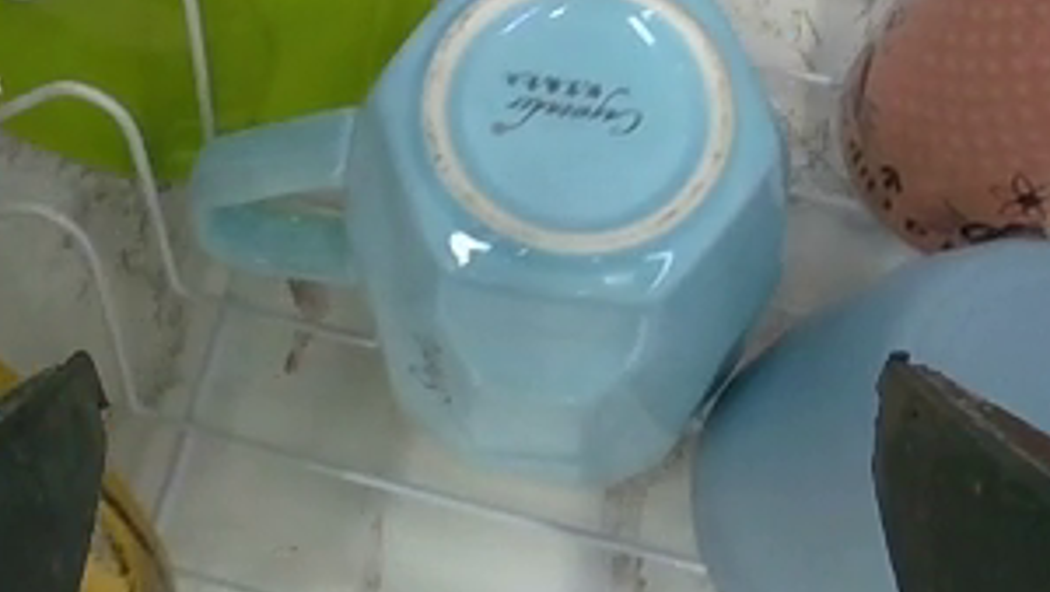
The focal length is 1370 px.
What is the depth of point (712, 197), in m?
0.20
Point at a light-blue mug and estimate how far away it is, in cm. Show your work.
Position in the image: (558, 173)
Opposite edges: (390, 64), (741, 350)
Size in the image = sqrt((741 - 390)^2 + (350 - 64)^2) = 453 px
Real size: about 7.3 cm
Distance from the camera = focal length * real size / size in the image = 1370 * 7.3 / 453 = 22.1 cm
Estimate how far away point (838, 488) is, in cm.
19.8
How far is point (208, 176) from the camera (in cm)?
25.1
